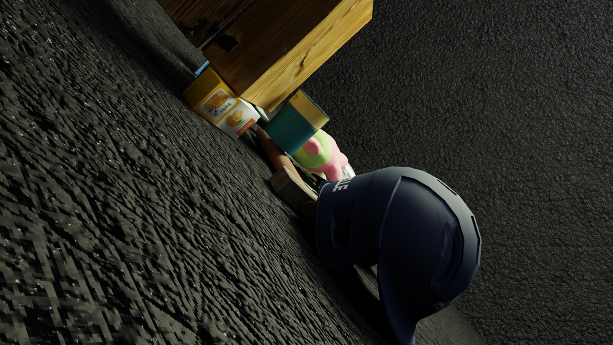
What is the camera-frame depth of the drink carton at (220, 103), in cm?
69.3
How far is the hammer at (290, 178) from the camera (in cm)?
84.6
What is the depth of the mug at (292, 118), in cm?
86.8
